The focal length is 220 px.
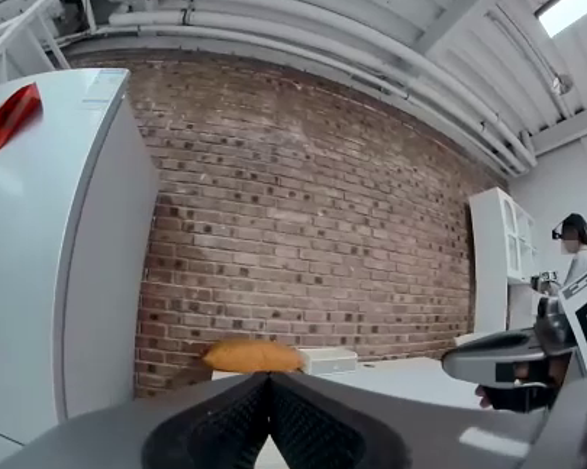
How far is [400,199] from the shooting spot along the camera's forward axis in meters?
1.400

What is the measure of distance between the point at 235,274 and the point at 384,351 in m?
0.939

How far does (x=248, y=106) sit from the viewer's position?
1.195 meters

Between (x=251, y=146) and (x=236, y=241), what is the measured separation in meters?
0.521

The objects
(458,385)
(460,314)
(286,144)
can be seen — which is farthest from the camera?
(460,314)

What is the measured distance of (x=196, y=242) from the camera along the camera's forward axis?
3.006 ft

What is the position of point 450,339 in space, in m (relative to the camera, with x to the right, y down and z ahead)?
(1.156, 0.715, 1.308)

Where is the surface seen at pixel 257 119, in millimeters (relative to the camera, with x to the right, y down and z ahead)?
(-193, -661, 1187)

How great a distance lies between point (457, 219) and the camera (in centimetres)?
160.8

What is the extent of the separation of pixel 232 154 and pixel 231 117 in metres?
0.246

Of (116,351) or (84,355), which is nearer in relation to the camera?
(84,355)

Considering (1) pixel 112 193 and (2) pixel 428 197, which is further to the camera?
(2) pixel 428 197

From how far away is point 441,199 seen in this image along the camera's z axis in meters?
1.578

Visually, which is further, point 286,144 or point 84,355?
point 286,144

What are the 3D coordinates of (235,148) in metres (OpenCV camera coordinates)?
(-0.292, -0.456, 1.096)

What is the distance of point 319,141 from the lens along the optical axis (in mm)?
1286

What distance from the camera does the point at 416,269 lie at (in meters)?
1.310

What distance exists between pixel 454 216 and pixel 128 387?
7.585ft

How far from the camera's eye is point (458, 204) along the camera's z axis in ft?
5.466

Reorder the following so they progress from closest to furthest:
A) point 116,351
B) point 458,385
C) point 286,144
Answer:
point 116,351
point 458,385
point 286,144

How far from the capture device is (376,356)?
107.3cm

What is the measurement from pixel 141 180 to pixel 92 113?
33.9 cm

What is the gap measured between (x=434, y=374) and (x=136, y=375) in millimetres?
1399
